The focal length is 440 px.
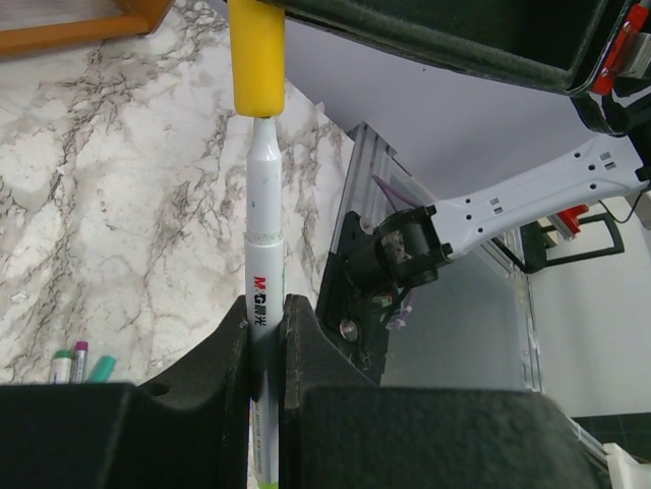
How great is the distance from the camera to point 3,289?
0.311 meters

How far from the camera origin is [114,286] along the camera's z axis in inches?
14.63

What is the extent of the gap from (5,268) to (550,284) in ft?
9.159

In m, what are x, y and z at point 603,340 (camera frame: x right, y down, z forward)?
(1.372, 0.477, 2.264)

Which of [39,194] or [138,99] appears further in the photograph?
[138,99]

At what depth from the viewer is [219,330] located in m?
0.103

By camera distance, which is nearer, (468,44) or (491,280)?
(468,44)

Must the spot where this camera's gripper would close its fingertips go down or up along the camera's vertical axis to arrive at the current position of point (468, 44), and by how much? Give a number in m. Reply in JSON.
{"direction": "up", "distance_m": 0.066}

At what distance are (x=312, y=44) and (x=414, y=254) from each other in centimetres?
38.9

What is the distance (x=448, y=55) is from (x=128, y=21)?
0.482 meters

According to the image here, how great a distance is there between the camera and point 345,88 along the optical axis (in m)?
0.739

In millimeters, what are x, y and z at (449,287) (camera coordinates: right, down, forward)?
(217, 77, 798)

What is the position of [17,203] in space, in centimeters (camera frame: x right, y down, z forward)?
(-25.1, -3.4, 34.0)

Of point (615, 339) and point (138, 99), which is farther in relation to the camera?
point (615, 339)

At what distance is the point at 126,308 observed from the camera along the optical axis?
1.221 feet

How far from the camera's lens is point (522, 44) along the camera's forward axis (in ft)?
0.372

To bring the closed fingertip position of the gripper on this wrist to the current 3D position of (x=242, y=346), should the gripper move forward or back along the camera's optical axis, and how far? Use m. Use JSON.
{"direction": "back", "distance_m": 0.050}

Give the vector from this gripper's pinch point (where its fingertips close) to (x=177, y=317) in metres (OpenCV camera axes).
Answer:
(-0.121, 0.048, 0.256)

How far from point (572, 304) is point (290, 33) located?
2.377 m

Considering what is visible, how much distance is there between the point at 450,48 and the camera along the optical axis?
10.2 cm

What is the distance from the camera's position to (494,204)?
48.2cm

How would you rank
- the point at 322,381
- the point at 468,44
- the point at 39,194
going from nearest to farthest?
the point at 322,381 < the point at 468,44 < the point at 39,194

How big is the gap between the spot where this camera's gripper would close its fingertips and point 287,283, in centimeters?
37.5

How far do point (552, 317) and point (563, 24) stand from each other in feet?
8.924

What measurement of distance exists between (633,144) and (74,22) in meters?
0.549

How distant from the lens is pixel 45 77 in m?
0.399

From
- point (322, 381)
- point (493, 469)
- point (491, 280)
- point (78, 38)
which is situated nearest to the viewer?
point (493, 469)
